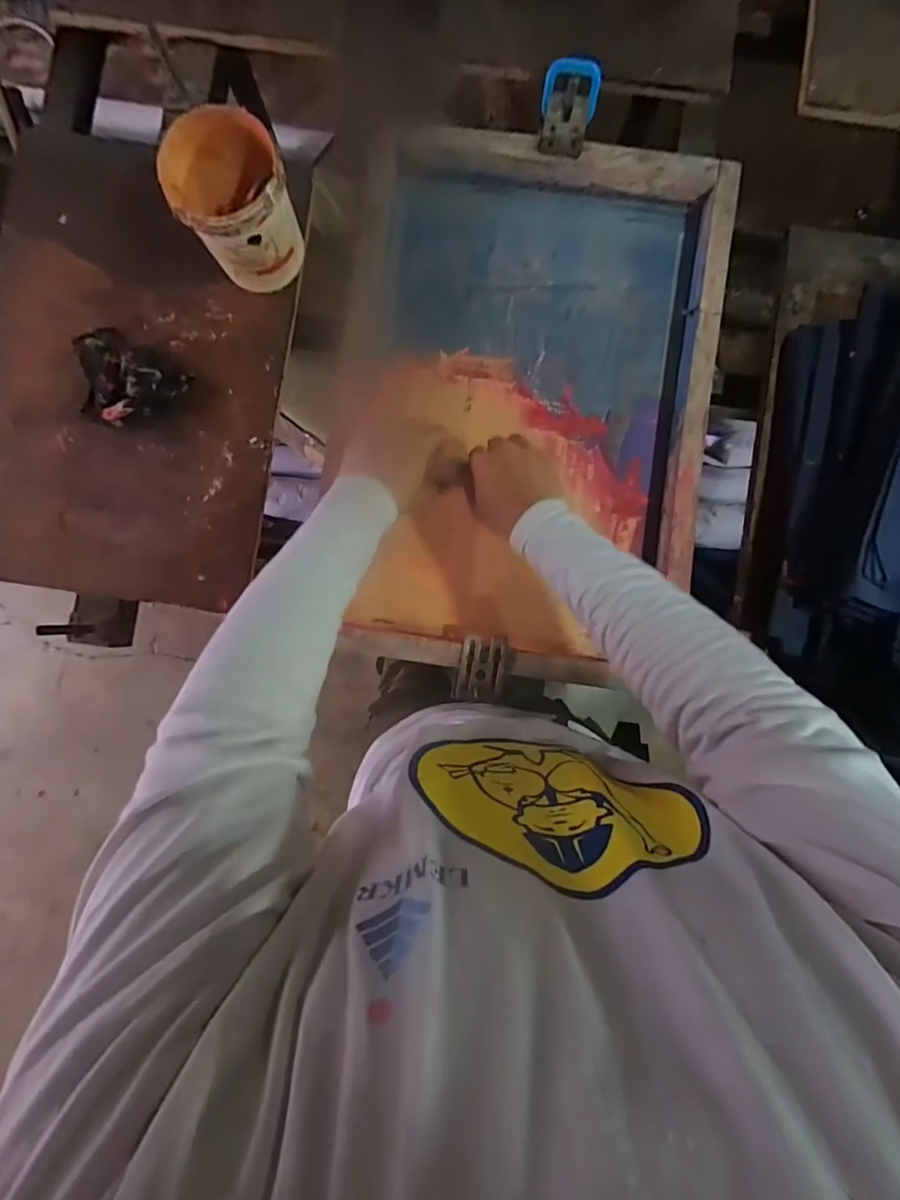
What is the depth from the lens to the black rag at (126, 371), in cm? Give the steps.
Opposite edges: (84, 376), (195, 377)
Physical size across the view ≈ 14.0 cm
Apparent size = √((195 − 84)² + (377 − 376)²) = 111 px
Focal length ≈ 480 px
Distance from the camera = focal length × physical size / apparent size = 480 × 14.0 / 111 = 60.5 cm
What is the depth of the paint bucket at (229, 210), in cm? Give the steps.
Opposite edges: (194, 107), (269, 294)
Physical size across the view ≈ 23.7 cm
Apparent size = √((269 − 194)² + (294 − 107)²) = 201 px
Distance from the camera = focal length × physical size / apparent size = 480 × 23.7 / 201 = 56.6 cm
